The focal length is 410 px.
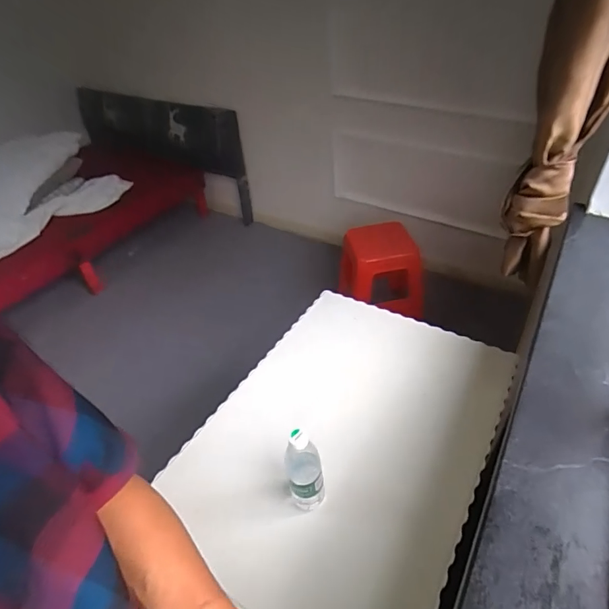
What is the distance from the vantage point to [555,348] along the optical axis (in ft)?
2.260

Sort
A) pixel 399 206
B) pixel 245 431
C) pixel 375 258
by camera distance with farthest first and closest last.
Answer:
pixel 399 206 > pixel 375 258 > pixel 245 431

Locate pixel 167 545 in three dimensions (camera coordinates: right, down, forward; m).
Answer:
(-0.125, 0.221, 0.390)

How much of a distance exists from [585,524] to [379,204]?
229.2 cm

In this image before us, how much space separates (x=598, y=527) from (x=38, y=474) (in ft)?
1.917

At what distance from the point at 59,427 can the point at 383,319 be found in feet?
3.315

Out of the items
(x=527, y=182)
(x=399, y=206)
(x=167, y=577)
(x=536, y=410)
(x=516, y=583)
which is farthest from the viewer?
(x=399, y=206)

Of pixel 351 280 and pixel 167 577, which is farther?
pixel 351 280

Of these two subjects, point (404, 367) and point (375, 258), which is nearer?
point (404, 367)

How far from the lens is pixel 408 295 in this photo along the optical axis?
182.8 cm

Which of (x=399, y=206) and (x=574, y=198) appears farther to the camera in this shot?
(x=399, y=206)

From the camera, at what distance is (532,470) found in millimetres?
541

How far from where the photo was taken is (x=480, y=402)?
97.4 centimetres

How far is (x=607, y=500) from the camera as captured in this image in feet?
1.655

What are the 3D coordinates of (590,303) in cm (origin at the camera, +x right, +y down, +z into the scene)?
(54.6, -0.1, 76.0)

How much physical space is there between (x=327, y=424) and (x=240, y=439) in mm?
215

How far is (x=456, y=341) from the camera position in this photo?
109.4 centimetres

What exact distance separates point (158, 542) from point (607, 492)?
535mm

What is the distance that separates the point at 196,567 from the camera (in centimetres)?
38.6

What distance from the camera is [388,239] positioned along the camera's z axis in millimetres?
1797

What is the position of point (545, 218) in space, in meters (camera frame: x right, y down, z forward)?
(0.563, -0.200, 0.929)

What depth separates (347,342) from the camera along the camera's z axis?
1.173 metres

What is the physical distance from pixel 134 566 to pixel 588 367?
686mm
